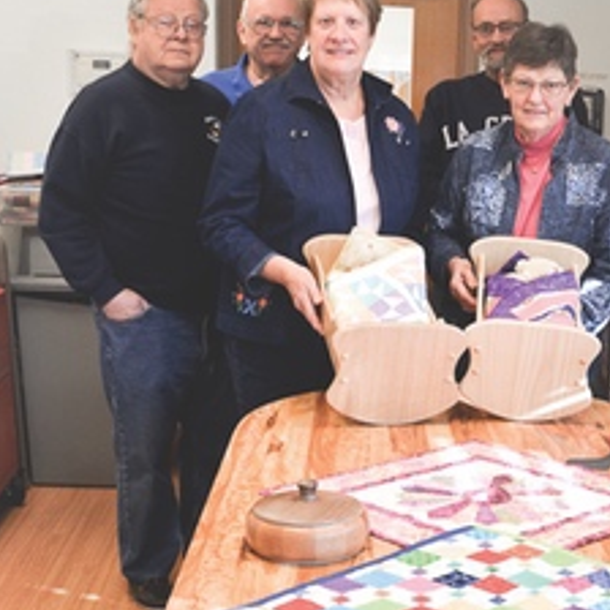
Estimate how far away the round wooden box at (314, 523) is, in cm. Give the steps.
Endpoints: (245, 525), (368, 525)
Real size ≈ 15.3 cm
Size in pixels = 368 - 245 = 123 px
Focal length ≈ 1260 px
Depth = focal length · real size / size in pixels = 1260 · 15.3 / 123 = 156.7 cm
